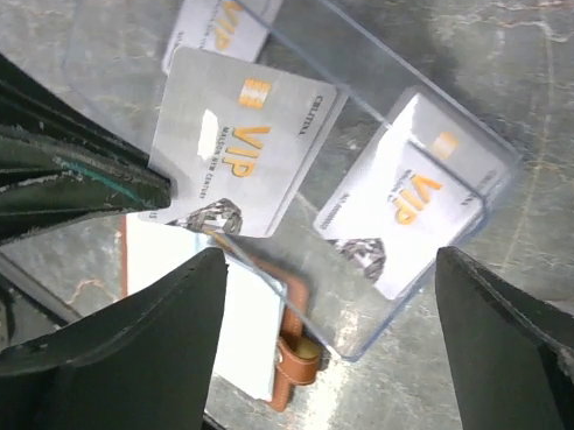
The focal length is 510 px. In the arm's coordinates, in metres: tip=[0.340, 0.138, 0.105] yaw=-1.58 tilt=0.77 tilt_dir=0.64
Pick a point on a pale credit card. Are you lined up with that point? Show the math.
Pale credit card: at (245, 118)
Spot straight below the gripper: (426, 192)
Offset right in the image ≈ -0.043 m
Offset up in the image ≈ 0.037 m
Image right, in the arm's axes = (cos(yaw), sin(yaw)) = (cos(-1.58), sin(-1.58)) = (-0.009, -1.000)
Image up, in the arm's axes = (-sin(yaw), cos(yaw)) = (1.000, -0.009)
Move = offset right * image right + offset up * image up = -0.043 * (-0.009, -1.000) + 0.037 * (1.000, -0.009) = (0.037, 0.043) m
New position = tip + move = (0.340, 0.138) + (0.037, 0.043) = (0.377, 0.181) m
Length of the move = sqrt(0.037^2 + 0.043^2) = 0.057 m
Lined up (within 0.02 m)? 0.057 >= 0.02, so no
